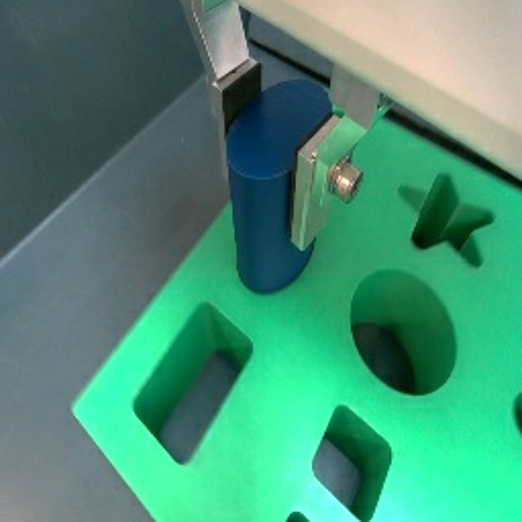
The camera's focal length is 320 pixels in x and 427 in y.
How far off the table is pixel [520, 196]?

It's 4.9 cm up.

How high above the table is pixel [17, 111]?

Its height is 6.4 cm.

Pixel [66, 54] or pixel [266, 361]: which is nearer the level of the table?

It's pixel [266, 361].

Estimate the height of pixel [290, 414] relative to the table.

Its height is 4.9 cm.

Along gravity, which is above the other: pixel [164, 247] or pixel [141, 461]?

Pixel [141, 461] is higher.

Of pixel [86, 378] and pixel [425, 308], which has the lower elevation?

It's pixel [86, 378].

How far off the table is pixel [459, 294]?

Its height is 4.9 cm.

